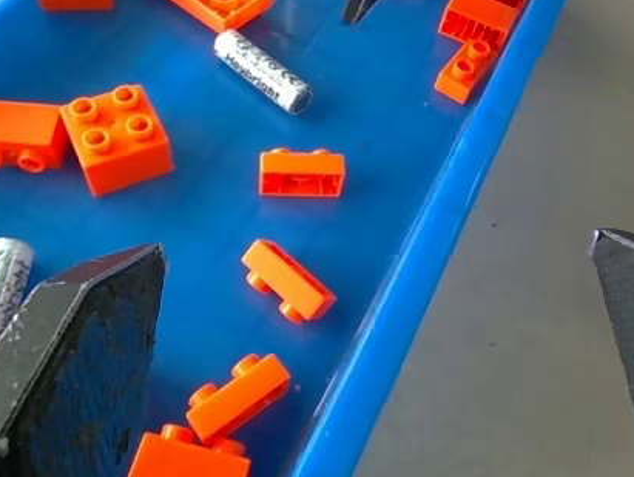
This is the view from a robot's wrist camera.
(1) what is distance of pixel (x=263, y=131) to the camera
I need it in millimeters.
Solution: 237 millimeters.
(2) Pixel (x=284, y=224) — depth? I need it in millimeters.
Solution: 218 millimeters.
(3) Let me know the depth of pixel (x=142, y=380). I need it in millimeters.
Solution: 90 millimeters.
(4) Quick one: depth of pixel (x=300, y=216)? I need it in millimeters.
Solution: 220 millimeters.
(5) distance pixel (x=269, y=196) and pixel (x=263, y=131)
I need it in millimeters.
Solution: 30 millimeters.
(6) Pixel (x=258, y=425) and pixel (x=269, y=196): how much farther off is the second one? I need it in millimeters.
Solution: 43 millimeters.
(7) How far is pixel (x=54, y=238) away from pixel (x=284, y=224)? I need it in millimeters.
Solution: 77 millimeters.
